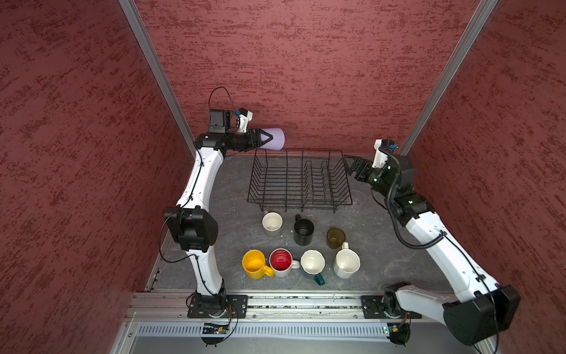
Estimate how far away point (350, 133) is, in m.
1.153
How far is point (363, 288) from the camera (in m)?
0.800
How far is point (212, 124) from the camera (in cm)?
64.8
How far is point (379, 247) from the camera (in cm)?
90.2
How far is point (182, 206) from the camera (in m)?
0.500
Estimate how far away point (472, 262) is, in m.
0.430
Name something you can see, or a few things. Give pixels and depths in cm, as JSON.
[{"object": "black mug", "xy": [303, 228], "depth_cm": 91.3}, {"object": "white mug green handle", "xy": [313, 261], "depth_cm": 81.8}, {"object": "white mug grey outside", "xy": [271, 221], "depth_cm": 90.9}, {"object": "yellow mug", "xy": [253, 261], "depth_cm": 84.0}, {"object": "aluminium front rail", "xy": [153, 305], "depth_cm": 76.6}, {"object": "white mug red inside", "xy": [281, 260], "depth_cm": 85.6}]
